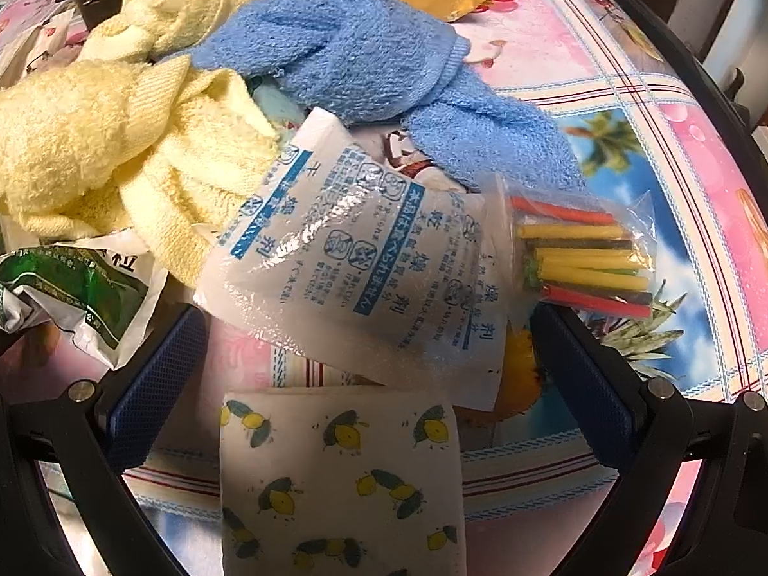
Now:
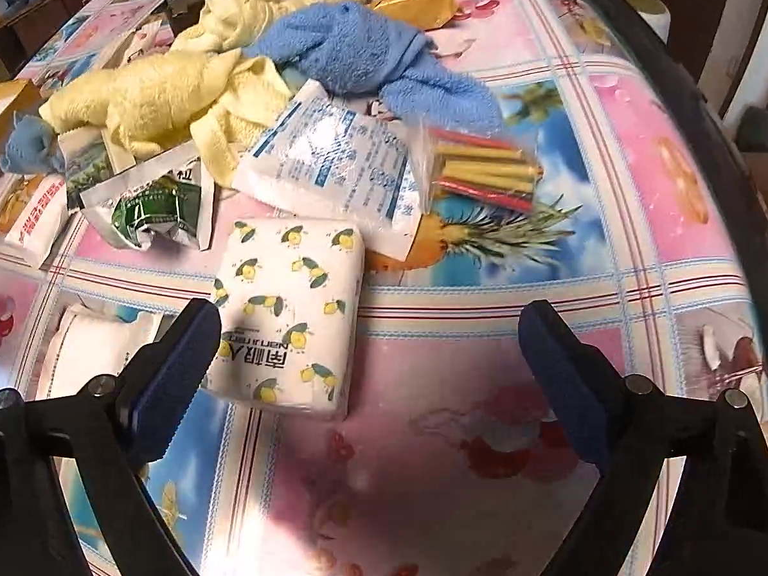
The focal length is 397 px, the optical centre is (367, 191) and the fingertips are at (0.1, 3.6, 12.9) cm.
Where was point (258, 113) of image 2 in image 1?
[226, 172]
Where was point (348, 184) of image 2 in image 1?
[411, 309]
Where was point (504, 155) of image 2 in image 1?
[607, 235]
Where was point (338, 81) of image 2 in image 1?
[346, 108]
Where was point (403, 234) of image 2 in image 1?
[486, 371]
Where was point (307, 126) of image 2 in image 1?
[334, 214]
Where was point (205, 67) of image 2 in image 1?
[130, 91]
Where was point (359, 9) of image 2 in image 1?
out of view
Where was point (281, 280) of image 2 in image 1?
[346, 512]
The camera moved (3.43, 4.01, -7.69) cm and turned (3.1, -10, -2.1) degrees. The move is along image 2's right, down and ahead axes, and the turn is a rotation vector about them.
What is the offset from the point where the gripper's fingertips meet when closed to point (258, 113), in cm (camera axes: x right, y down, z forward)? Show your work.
Same point in image 1: (226, 172)
Lens distortion: small
Corrected for the turn = (226, 172) rotated by (-3.1, 10, 2.1) degrees = (301, 190)
Shift in y = 190 - 113 = 77 px
Pixels from centre = 190 - 191 = -1 px
Depth = (focal length × move down - pixels from centre × move ahead) / shift = (397 × 4.01 - (-1) × (-7.69)) / 77 = (1591.97 - 7.69) / 77 = 1584.28 / 77 = 20.6 cm
Right of the camera ≈ -5.9 cm
Down from the camera ≈ -4.2 cm
From the fingertips = (right, down, depth) - fingertips = (-5.9, -4.2, 20.6) - (0.1, 3.6, 12.9) = (-6.0, -7.8, 7.7) cm
Would the fingertips close on that exact spot? no
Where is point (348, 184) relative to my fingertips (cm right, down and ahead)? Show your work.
Same point in image 1: (411, 309)
Lens distortion: small
Corrected for the turn = (411, 309) rotated by (-3.1, 10, 2.1) degrees = (480, 340)
Shift in y = 340 - 184 = 156 px
Pixels from centre = 340 - 191 = 149 px
Depth = (focal length × move down - pixels from centre × move ahead) / shift = (397 × 4.01 - 149 × (-7.69)) / 156 = (1591.97 - (-1145.81)) / 156 = 2737.78 / 156 = 17.5 cm
Right of the camera = (x - centre x) × depth / focal length = (348 - 367) × 17.5 / 397 = -0.8 cm
Down from the camera = (y - centre y) × depth / focal length = (184 - 191) × 17.5 / 397 = -0.3 cm
From the fingertips = (right, down, depth) - fingertips = (-0.8, -0.3, 17.5) - (0.1, 3.6, 12.9) = (-0.9, -3.9, 4.6) cm
Would the fingertips close on that exact spot? no
